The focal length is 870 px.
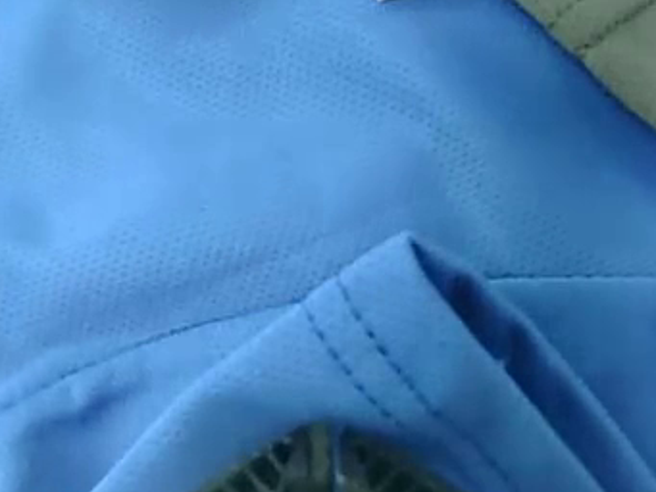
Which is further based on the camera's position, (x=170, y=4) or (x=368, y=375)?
(x=170, y=4)

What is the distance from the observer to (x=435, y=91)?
0.134 meters

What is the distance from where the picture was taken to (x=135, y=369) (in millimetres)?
130

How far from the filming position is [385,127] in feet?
0.437

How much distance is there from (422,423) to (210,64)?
64mm

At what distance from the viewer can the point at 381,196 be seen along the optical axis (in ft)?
0.431

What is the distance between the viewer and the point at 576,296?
12.7 cm

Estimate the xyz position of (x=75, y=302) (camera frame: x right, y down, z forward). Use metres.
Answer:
(-0.037, 0.009, 0.131)

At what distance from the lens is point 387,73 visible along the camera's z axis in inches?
5.30

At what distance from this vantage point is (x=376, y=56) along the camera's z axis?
135 mm

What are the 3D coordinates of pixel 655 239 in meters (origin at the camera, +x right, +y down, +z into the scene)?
(0.050, -0.001, 0.130)

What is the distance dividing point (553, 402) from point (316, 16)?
0.069m

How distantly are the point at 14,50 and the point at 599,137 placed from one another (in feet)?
0.300

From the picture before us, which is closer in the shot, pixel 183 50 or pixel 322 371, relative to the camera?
pixel 322 371

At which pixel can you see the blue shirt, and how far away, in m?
(154, 170), 0.135 m

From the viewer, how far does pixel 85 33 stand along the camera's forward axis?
14.0 centimetres
